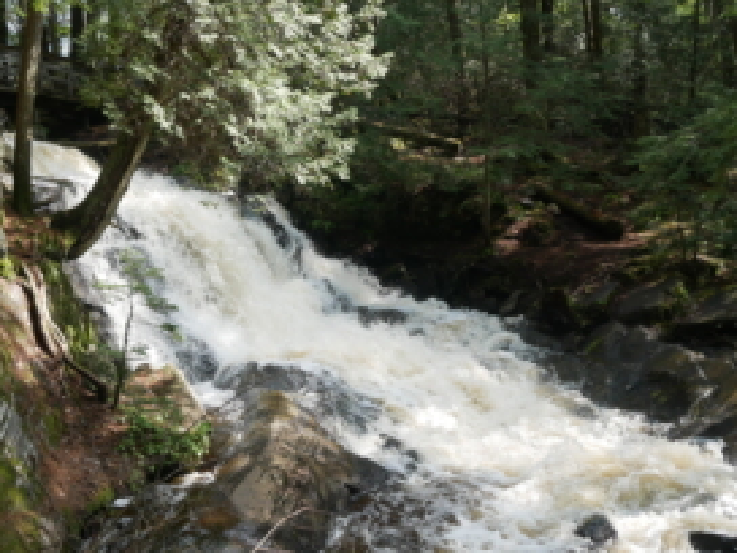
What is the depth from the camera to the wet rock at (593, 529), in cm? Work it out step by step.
Edge pixels: (574, 531), (617, 532)
Physical span parallel to the image plane ≈ 40.5 cm
Apparent span = √((617 − 574)² + (532 − 531)²) = 43 px
Focal length ≈ 780 px
Depth = focal length × physical span ÷ apparent span = 780 × 40.5 ÷ 43 = 734.7 cm
